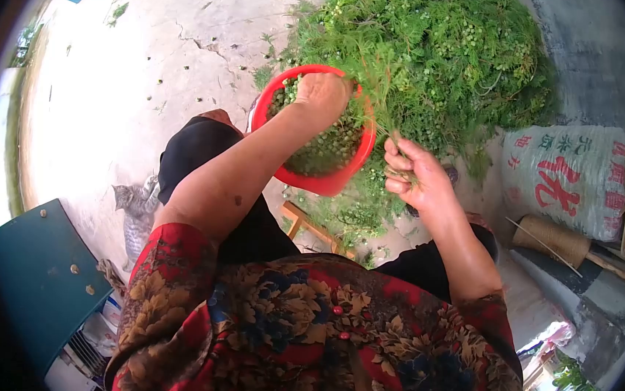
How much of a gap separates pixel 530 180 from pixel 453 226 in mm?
650

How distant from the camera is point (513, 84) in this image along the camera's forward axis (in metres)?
0.477

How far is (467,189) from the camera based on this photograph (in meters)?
0.794

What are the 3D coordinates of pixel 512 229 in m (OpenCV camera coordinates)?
(1.033, 0.195, 0.827)

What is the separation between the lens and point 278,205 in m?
0.767

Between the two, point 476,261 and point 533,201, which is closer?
point 476,261

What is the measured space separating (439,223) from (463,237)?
0.046 meters

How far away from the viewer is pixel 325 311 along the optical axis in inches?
8.59

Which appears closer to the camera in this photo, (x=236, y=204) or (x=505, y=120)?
(x=236, y=204)

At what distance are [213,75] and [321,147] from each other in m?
0.517

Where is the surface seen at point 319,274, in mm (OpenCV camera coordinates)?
(8, 93, 259)

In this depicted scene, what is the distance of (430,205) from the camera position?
28.5 cm

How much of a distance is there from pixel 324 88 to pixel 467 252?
323mm

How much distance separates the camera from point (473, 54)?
17.81 inches

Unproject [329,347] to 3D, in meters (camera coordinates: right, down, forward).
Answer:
(0.013, 0.144, 0.180)

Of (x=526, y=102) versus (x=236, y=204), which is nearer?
(x=236, y=204)

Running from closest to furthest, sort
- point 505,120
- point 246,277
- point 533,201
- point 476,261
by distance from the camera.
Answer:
1. point 246,277
2. point 476,261
3. point 533,201
4. point 505,120

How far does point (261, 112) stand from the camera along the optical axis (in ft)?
1.581

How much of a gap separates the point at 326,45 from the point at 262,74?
23.2 centimetres

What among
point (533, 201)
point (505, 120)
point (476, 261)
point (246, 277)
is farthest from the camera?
point (505, 120)

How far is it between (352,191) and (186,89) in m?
0.721

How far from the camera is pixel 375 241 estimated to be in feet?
2.705

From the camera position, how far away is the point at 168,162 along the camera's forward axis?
10.51 inches
